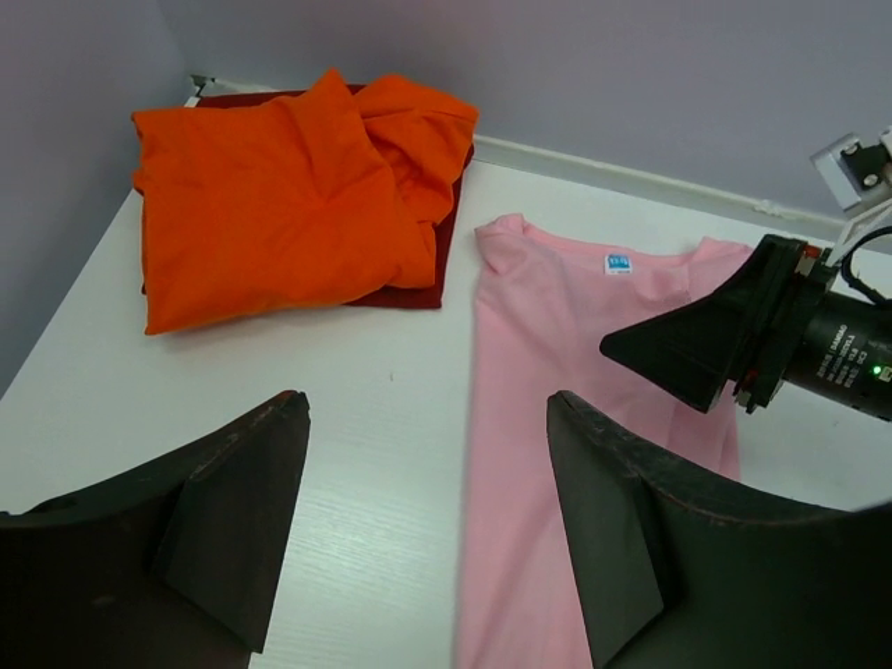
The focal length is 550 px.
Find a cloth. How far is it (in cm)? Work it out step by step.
Location: (286, 202)
Edges: (144, 218), (463, 166)
Apparent size = √((463 − 144)² + (218 − 166)²) = 323 px
Real size ≈ 25.9 cm
Depth = focal length × real size / apparent size = 550 × 25.9 / 323 = 44.1 cm
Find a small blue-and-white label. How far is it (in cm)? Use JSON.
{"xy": [618, 264], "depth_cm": 49.2}
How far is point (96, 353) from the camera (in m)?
0.427
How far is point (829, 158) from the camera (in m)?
0.279
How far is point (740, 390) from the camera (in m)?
0.302
